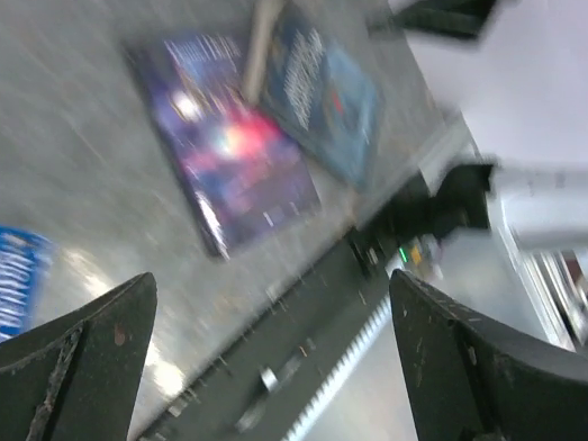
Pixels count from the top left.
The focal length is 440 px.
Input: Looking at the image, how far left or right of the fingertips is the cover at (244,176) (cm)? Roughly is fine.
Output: 3 centimetres left
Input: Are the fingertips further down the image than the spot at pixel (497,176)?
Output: yes
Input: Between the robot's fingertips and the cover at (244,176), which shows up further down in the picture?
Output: the robot's fingertips
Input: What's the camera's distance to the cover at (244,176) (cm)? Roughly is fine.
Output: 45 centimetres
